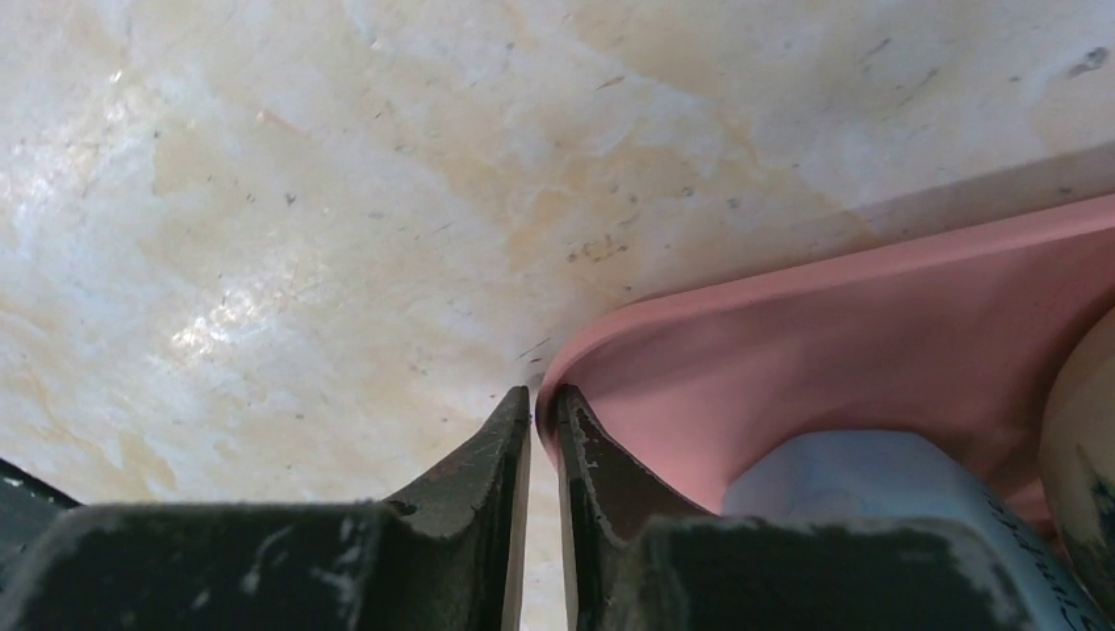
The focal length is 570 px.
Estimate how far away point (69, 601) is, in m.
0.030
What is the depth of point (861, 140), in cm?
10.9
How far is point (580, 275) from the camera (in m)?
0.131
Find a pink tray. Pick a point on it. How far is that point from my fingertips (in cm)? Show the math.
Where the fingertips would meet: at (542, 398), depth ≈ 14.9 cm
Pink tray: at (911, 335), depth ≈ 13.4 cm
Forward = object depth − fingertip depth = 13.4 − 14.9 = -1.5 cm
Right of the fingertips ≈ 8.8 cm
Down from the fingertips ≈ -1.7 cm
Distance = √(forward² + right² + down²) = √((-1.5)² + 8.8² + (-1.7)²) = 9.1 cm
